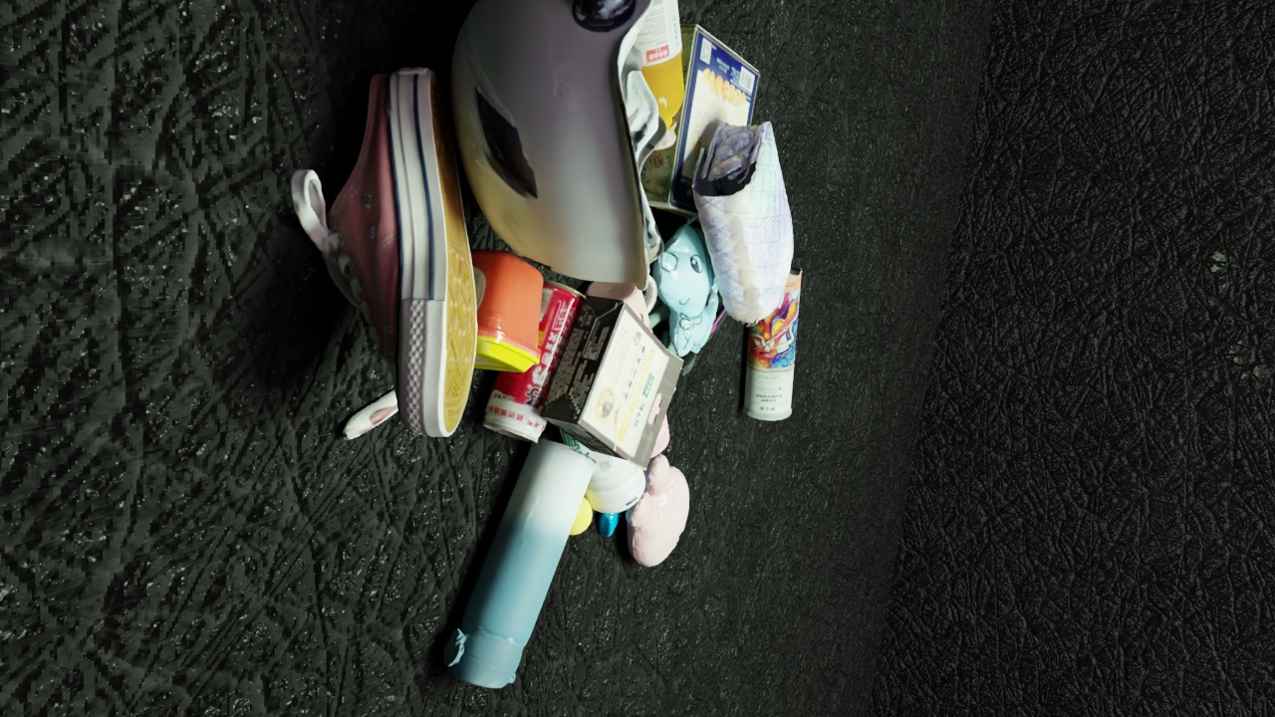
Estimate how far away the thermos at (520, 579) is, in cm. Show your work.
Opposite edges: (564, 444), (471, 684)
Actual span across the view ≈ 23.1 cm
Apparent span = √((564 − 471)² + (684 − 444)²) = 257 px
Focal length ≈ 910 px
Distance = focal length × actual span / apparent span = 910 × 23.1 / 257 = 81.8 cm
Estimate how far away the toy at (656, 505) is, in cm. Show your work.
Opposite edges: (679, 469), (637, 562)
Actual span across the view ≈ 12.0 cm
Apparent span = √((679 − 637)² + (562 − 469)²) = 102 px
Distance = focal length × actual span / apparent span = 910 × 12.0 / 102 = 107.1 cm
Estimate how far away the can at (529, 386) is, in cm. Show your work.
Opposite edges: (553, 282), (510, 436)
Actual span across the view ≈ 13.7 cm
Apparent span = √((553 − 510)² + (436 − 282)²) = 160 px
Distance = focal length × actual span / apparent span = 910 × 13.7 / 160 = 77.9 cm
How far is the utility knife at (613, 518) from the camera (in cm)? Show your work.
Opposite edges: (667, 422), (600, 534)
Actual span across the view ≈ 15.0 cm
Apparent span = √((667 − 600)² + (534 − 422)²) = 131 px
Distance = focal length × actual span / apparent span = 910 × 15.0 / 131 = 104.2 cm
